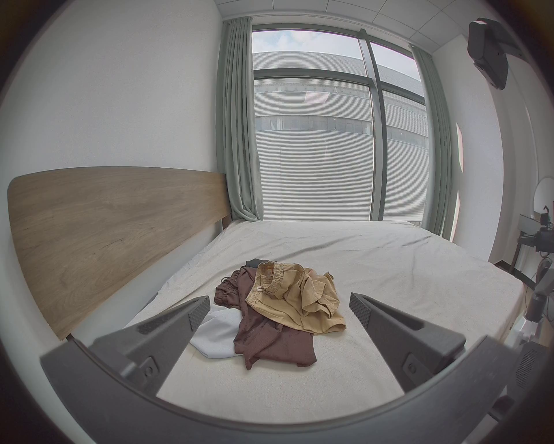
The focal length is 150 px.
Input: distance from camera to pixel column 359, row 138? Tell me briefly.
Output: Somewhere near 1.40 m.
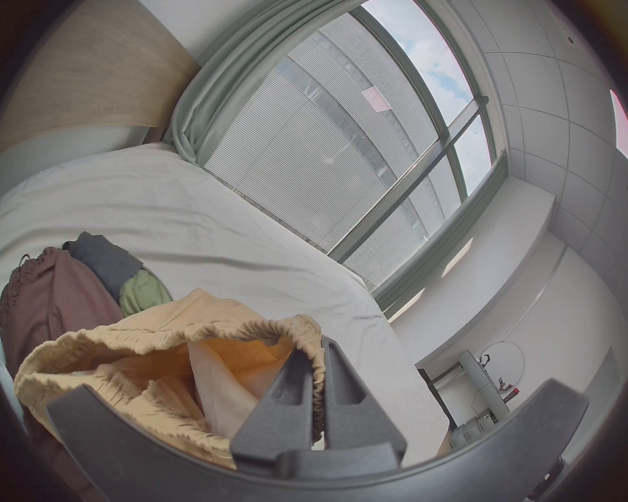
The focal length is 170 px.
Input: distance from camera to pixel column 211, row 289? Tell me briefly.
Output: Somewhere near 0.37 m.
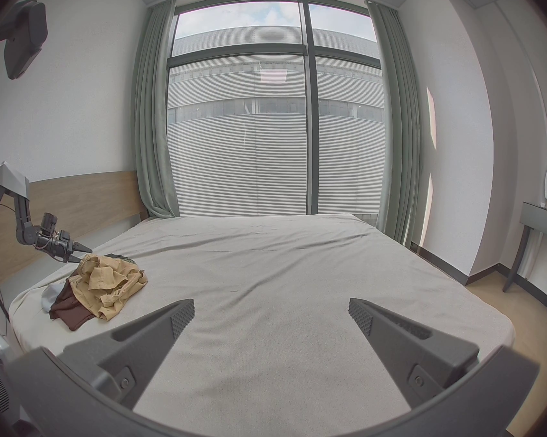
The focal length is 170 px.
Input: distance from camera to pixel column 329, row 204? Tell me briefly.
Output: Somewhere near 1.51 m.
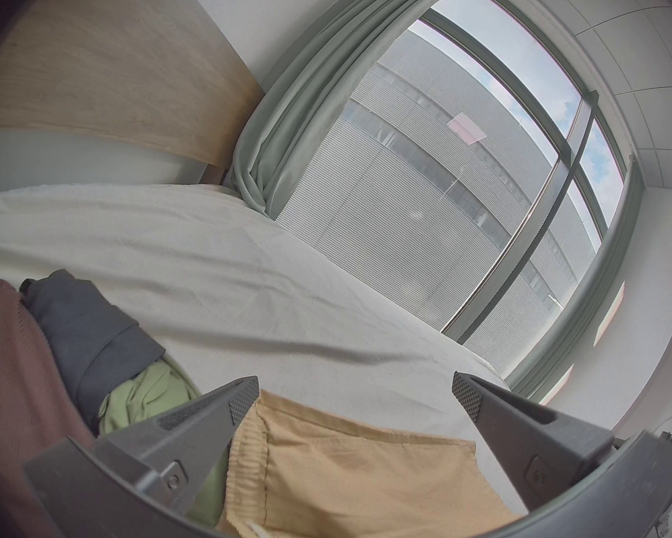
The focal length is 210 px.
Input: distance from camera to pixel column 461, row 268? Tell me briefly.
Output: Somewhere near 1.16 m.
